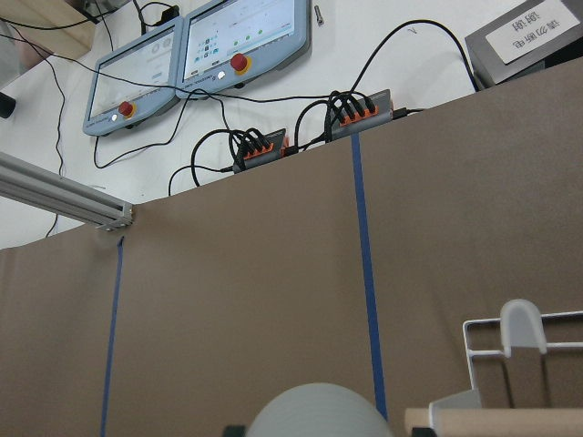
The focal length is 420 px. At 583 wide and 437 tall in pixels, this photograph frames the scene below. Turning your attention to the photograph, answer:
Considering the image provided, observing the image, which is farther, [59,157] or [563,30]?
[59,157]

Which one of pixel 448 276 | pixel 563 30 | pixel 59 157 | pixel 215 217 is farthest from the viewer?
pixel 59 157

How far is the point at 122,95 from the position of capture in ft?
3.11

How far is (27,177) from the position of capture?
1.720 ft

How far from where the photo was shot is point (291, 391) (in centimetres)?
18.1

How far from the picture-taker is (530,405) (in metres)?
0.33

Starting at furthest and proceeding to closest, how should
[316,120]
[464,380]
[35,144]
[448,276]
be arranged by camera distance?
[35,144] > [316,120] > [448,276] > [464,380]

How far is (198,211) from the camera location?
596 millimetres

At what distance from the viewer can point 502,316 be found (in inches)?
8.88

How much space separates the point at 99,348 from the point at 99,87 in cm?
66.8

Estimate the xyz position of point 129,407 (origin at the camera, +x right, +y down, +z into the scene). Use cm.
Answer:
(-21.4, 25.0, 55.2)

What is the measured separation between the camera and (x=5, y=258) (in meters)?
0.83

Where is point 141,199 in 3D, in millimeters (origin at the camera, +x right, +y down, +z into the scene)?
(-302, -35, 843)

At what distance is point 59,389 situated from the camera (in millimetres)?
635

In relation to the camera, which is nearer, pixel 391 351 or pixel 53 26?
pixel 391 351

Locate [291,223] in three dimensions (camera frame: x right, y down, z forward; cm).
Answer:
(-0.1, 0.8, 50.7)

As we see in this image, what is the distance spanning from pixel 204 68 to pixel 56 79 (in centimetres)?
66.5

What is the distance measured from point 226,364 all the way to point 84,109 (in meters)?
0.86

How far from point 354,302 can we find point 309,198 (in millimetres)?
139

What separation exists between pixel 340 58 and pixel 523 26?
282 millimetres

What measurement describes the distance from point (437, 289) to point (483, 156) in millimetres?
138

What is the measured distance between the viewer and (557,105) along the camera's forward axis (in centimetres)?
39.2

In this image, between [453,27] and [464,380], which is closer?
[464,380]
